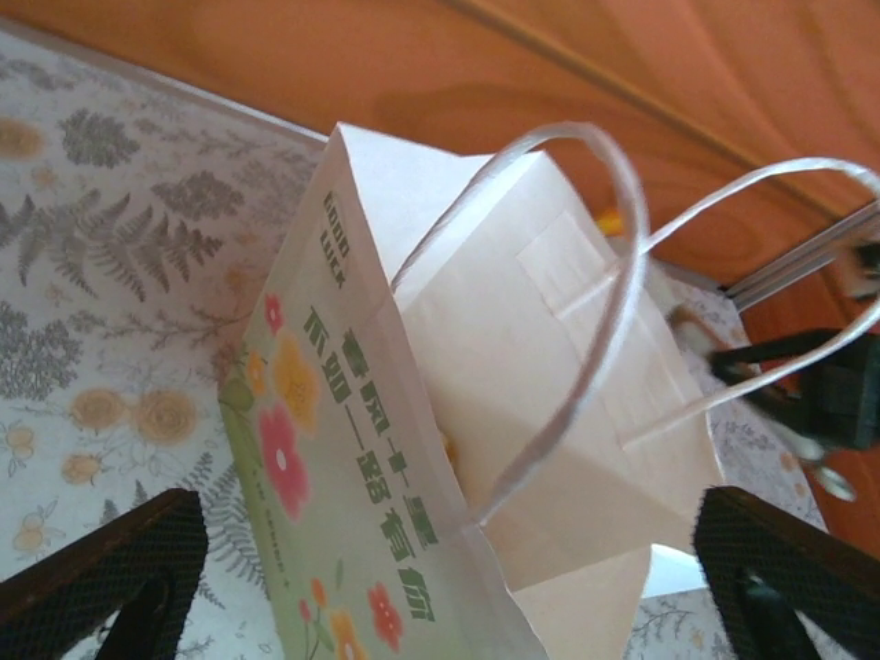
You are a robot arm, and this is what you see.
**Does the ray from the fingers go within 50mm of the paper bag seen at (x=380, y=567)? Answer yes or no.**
no

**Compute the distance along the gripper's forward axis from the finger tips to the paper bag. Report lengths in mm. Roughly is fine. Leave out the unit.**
75

